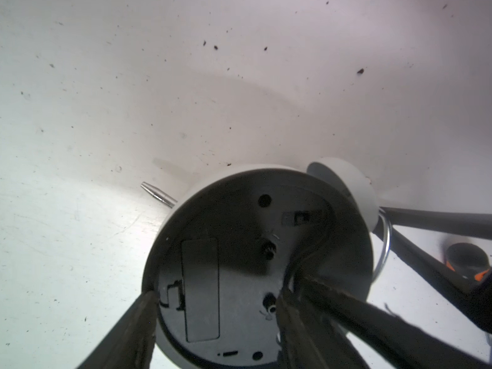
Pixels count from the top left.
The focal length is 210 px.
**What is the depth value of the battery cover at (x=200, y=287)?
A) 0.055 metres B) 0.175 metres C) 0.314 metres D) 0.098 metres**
D

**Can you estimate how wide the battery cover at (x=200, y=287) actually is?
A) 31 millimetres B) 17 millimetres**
B

